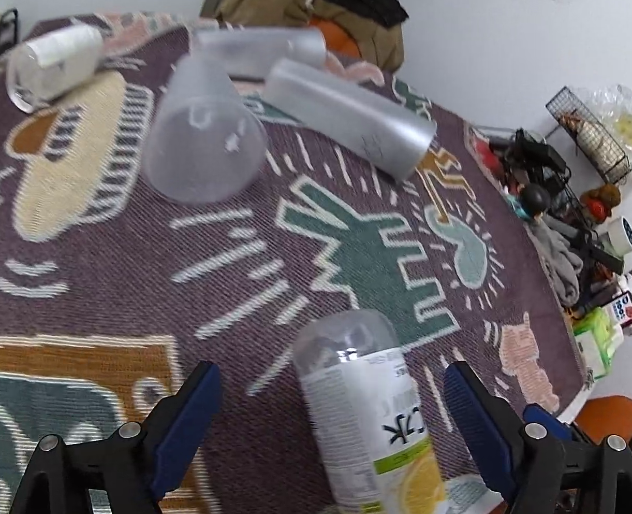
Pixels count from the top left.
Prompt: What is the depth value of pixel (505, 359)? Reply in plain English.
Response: Pixel (505, 359) sits 28.7 centimeters from the camera.

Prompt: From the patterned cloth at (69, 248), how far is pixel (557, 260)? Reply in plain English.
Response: A string stretched from the patterned cloth at (69, 248) to pixel (557, 260) would measure 66.3 centimeters.

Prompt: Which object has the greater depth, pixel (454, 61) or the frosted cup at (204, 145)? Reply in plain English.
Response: Ranking pixel (454, 61) and the frosted cup at (204, 145) by depth, the farther comes out as pixel (454, 61).

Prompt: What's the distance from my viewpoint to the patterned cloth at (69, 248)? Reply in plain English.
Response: The depth at the patterned cloth at (69, 248) is 16.3 centimeters.

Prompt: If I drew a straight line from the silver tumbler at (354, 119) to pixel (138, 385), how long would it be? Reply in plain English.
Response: Measured in 3D, the distance from the silver tumbler at (354, 119) to pixel (138, 385) is 30.5 centimeters.

